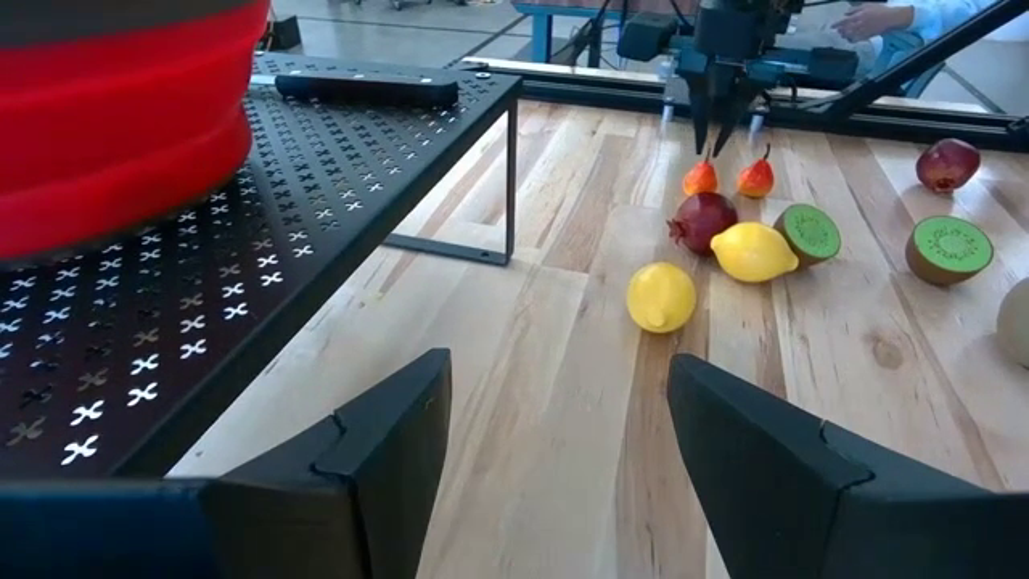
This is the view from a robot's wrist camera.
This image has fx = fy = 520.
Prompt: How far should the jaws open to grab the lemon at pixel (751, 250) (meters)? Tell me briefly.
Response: The width of the lemon at pixel (751, 250) is 0.045 m.

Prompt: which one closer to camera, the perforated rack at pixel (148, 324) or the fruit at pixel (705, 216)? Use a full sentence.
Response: Of the fruit at pixel (705, 216) and the perforated rack at pixel (148, 324), the one nearer the lens is the perforated rack.

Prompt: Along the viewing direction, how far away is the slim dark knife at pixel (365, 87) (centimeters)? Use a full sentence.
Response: The slim dark knife at pixel (365, 87) lies at roughly 28.4 cm from the camera.

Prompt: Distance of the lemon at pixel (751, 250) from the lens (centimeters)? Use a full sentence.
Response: In camera coordinates, the lemon at pixel (751, 250) has a depth of 36.9 cm.

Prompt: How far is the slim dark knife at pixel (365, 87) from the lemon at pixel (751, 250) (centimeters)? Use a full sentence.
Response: Measured in 3D, the distance from the slim dark knife at pixel (365, 87) to the lemon at pixel (751, 250) is 27.5 cm.

